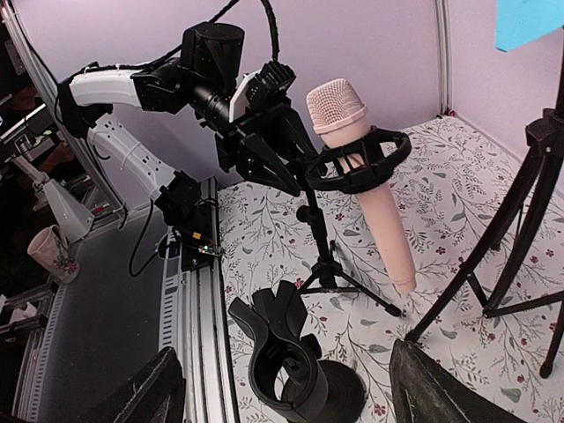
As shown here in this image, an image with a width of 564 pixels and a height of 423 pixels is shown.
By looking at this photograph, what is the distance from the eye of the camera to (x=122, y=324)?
20.16 inches

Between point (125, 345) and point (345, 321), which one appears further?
point (125, 345)

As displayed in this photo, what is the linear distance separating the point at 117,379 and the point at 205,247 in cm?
31.6

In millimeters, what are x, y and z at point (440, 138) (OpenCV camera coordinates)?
(403, -182, 685)

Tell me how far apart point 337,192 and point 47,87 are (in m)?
0.74

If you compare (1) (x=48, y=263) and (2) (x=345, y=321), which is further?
(1) (x=48, y=263)

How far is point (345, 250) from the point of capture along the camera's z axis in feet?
1.70

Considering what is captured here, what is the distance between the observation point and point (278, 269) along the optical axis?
527 mm

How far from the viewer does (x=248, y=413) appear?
34.7 centimetres

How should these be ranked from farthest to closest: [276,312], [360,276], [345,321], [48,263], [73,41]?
[48,263] → [73,41] → [360,276] → [345,321] → [276,312]

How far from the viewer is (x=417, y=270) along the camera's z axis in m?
0.45

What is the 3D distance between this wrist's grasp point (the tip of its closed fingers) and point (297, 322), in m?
0.11

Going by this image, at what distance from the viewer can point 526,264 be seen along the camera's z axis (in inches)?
14.89

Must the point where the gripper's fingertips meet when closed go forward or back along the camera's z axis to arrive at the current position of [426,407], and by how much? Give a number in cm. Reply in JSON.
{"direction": "back", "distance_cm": 2.6}

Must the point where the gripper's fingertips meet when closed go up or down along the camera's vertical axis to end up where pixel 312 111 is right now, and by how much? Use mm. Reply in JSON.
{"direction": "up", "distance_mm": 132}

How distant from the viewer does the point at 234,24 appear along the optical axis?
1.931 feet

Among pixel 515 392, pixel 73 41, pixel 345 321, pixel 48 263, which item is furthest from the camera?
pixel 48 263

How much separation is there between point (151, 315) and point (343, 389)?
1.240 ft

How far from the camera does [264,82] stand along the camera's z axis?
0.802 ft

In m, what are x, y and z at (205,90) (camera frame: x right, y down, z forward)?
(-0.095, -0.147, 0.342)

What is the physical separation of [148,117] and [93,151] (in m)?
0.18

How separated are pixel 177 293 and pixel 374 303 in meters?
0.36

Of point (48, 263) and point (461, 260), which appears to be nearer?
point (461, 260)

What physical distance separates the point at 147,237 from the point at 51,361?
0.40 meters

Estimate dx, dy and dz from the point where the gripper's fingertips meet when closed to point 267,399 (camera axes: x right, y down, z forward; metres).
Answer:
(-0.010, 0.058, 0.057)

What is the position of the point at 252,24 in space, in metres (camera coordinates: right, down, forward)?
(-0.070, -0.424, 0.596)

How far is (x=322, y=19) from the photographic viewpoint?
613 mm
